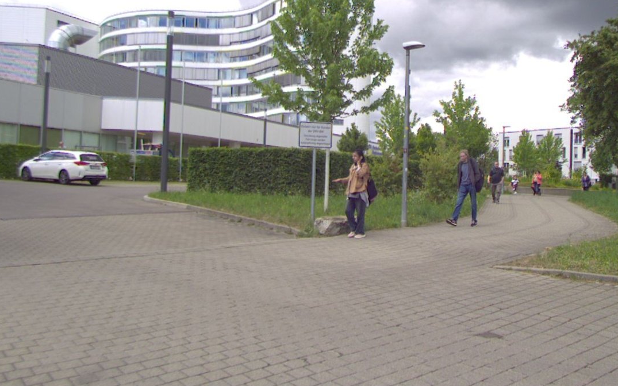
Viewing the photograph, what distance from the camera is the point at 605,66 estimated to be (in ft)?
79.9

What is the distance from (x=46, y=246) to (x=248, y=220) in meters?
4.67

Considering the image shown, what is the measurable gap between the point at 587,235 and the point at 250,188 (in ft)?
38.2

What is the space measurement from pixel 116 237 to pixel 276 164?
9.15 m

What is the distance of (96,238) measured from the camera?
1033 cm

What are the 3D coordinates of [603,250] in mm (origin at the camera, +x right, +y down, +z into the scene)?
(4179, 790, 7884)

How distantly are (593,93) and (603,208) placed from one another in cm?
821

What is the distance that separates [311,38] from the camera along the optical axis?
14.3 meters

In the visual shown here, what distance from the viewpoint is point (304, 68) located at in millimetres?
14258

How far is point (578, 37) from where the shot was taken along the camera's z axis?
2399 cm

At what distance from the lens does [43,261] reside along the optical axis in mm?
7899

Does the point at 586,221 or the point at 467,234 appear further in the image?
the point at 586,221

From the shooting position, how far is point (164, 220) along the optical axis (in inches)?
506

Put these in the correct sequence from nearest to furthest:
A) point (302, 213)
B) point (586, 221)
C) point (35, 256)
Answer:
1. point (35, 256)
2. point (302, 213)
3. point (586, 221)

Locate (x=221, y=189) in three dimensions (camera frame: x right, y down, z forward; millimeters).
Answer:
(-3041, -112, 20355)

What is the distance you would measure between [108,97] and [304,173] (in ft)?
100

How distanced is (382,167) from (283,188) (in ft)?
11.2

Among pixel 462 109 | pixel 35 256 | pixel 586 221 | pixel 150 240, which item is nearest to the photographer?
pixel 35 256

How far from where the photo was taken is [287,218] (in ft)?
42.0

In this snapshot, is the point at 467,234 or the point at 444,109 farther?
the point at 444,109

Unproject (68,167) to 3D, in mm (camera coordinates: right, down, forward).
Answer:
(-10375, -1094, 25564)

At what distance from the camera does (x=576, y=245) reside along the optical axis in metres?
8.64

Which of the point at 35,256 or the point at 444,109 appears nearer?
the point at 35,256
